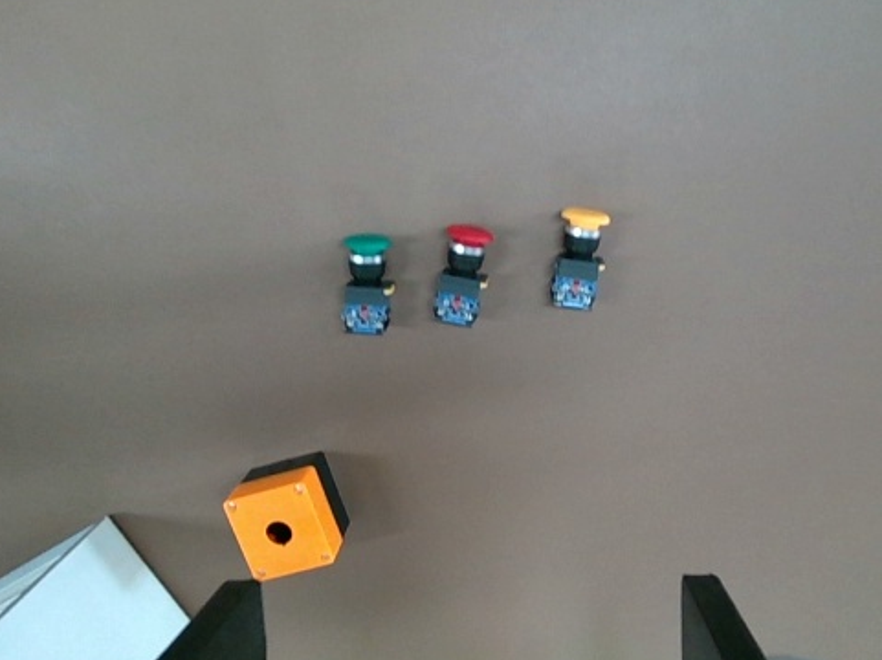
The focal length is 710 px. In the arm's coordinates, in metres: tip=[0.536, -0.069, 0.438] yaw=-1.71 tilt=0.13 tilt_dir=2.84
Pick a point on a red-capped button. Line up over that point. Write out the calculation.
Red-capped button: at (468, 235)
Going straight down, the gripper lands at: (512, 274)
Gap right in the image ≈ -0.034 m
Gap up in the image ≈ 0.036 m
Image right, in the arm's axes = (cos(yaw), sin(yaw)) = (cos(-1.71), sin(-1.71)) = (-0.139, -0.990)
Image up, in the arm's axes = (-sin(yaw), cos(yaw)) = (0.990, -0.139)
Move = gap right × image right + gap up × image up = -0.034 × (-0.139, -0.990) + 0.036 × (0.990, -0.139) = (0.040, 0.029) m
Target = tip + move = (0.536, -0.069) + (0.040, 0.029) = (0.576, -0.040) m
Length of the move = √(0.040² + 0.029²) = 0.049 m
Lined up already (within 0.02 m)? 0.049 ≥ 0.02, so no
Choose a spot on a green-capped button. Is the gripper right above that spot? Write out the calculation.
Green-capped button: at (362, 244)
Going straight down, the gripper lands at: (512, 274)
Gap right in the image ≈ -0.118 m
Gap up in the image ≈ 0.029 m
Image right, in the arm's axes = (cos(yaw), sin(yaw)) = (cos(-1.71), sin(-1.71)) = (-0.139, -0.990)
Image up, in the arm's axes = (-sin(yaw), cos(yaw)) = (0.990, -0.139)
Move = gap right × image right + gap up × image up = -0.118 × (-0.139, -0.990) + 0.029 × (0.990, -0.139) = (0.045, 0.113) m
Target = tip + move = (0.536, -0.069) + (0.045, 0.113) = (0.581, 0.044) m
Length of the move = √(0.045² + 0.113²) = 0.122 m
Lined up (within 0.02 m)? 0.122 ≥ 0.02, so no
